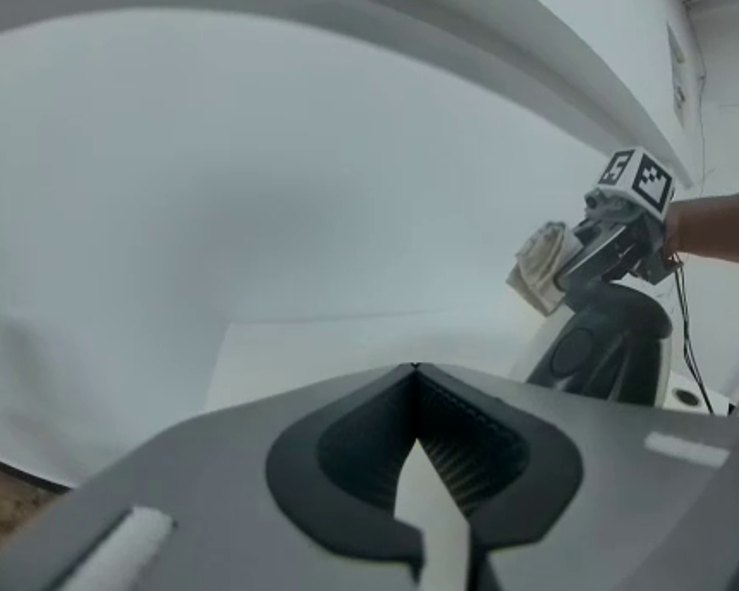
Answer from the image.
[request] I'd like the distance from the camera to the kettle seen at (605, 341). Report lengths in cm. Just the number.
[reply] 10.7
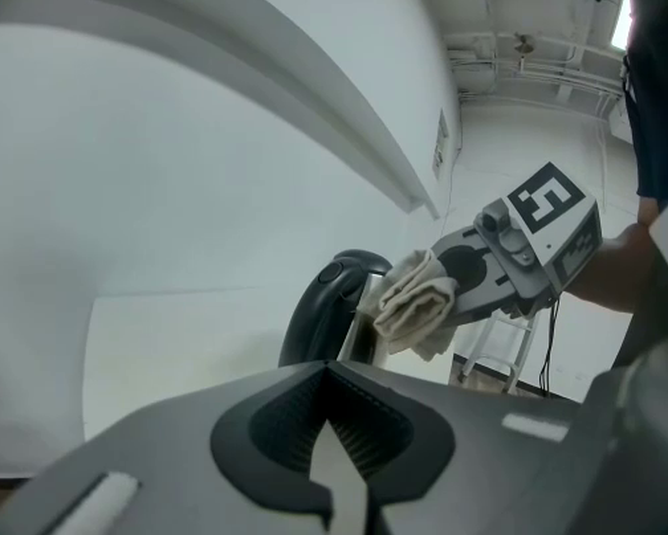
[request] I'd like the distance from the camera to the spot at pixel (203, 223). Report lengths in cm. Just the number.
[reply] 44.4
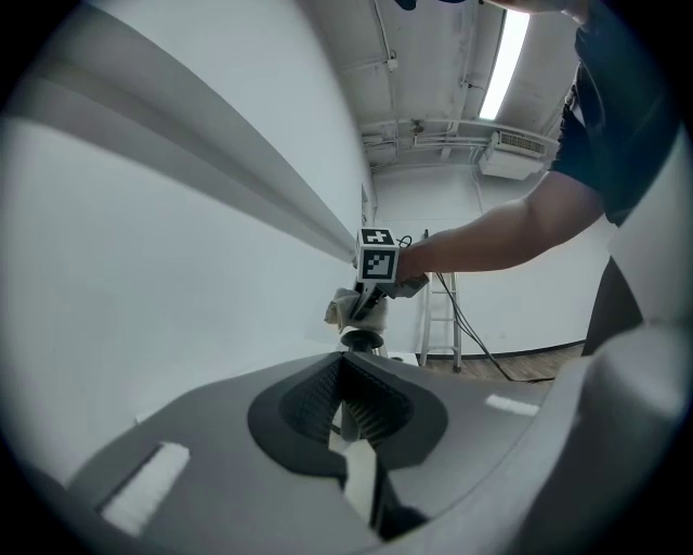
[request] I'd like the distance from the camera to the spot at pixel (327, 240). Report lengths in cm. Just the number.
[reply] 114.3
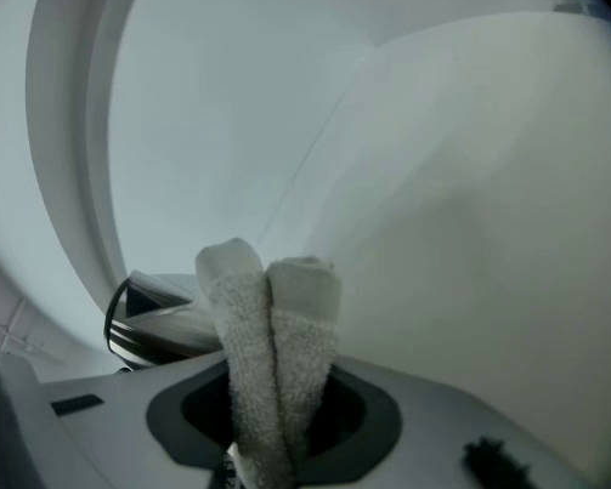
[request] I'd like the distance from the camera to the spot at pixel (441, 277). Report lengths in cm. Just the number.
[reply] 11.3
